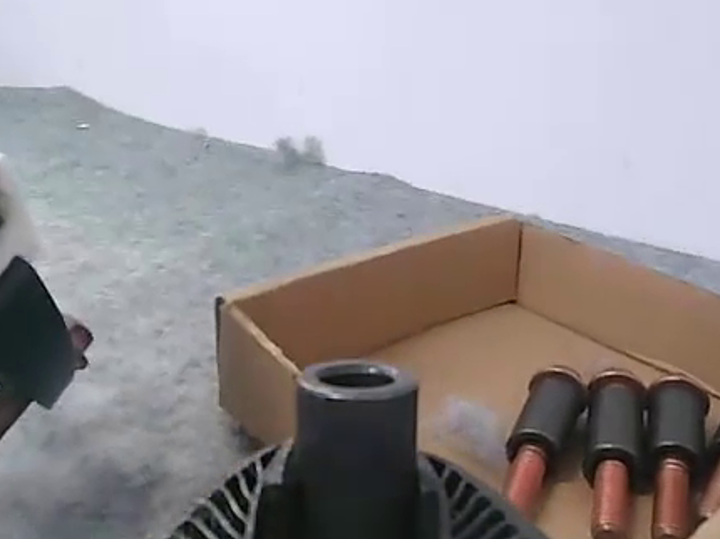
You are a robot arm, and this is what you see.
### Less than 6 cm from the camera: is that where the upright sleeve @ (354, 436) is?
no

